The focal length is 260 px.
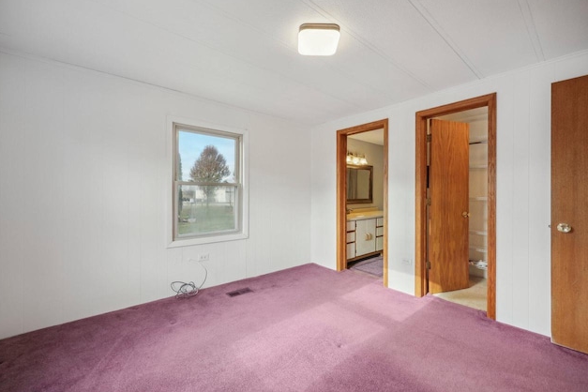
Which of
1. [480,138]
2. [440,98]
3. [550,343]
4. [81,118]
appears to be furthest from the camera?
[480,138]

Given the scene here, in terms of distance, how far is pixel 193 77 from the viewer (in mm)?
2653

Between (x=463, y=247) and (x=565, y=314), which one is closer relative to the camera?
(x=565, y=314)

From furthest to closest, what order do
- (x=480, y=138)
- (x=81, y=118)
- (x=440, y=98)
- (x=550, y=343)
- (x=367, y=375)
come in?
(x=480, y=138) → (x=440, y=98) → (x=81, y=118) → (x=550, y=343) → (x=367, y=375)

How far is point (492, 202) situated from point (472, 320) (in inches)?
45.7

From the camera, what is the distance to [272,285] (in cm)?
345

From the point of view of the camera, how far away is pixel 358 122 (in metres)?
3.82

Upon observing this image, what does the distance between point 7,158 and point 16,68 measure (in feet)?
2.47

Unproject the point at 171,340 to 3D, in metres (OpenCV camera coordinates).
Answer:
(-1.01, 1.20, 2.16)

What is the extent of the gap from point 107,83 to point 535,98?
158 inches

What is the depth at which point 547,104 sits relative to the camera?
2.24 meters

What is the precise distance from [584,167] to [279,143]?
10.8 ft

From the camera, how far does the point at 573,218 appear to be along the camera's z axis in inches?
79.0

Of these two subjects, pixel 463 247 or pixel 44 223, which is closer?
pixel 44 223

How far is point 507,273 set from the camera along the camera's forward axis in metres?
2.45

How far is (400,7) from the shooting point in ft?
5.31

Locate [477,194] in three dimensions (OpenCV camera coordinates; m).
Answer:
(2.86, -0.02, 4.05)

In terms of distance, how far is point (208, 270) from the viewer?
3.33 meters

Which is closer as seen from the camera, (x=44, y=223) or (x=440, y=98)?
(x=44, y=223)

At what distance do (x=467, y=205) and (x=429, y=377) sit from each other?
2510mm

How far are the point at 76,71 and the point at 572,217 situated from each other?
4424 millimetres

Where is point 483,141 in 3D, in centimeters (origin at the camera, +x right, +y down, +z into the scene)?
(281, -81, 385)

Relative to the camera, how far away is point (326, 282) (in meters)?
3.58
